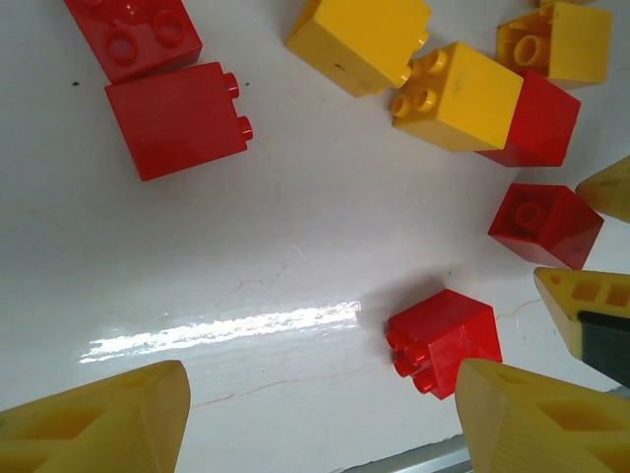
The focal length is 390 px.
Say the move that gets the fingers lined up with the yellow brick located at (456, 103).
Needs 5.4cm right and 5.3cm up to point at the yellow brick located at (456, 103).
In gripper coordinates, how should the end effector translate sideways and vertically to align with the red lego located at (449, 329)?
Aligning the claw with the red lego located at (449, 329) in gripper coordinates takes 5.8cm right and 4.0cm down.
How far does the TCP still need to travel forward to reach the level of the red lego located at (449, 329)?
About 6.8cm, forward only.
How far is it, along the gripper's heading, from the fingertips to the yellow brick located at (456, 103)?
9.2cm ahead.
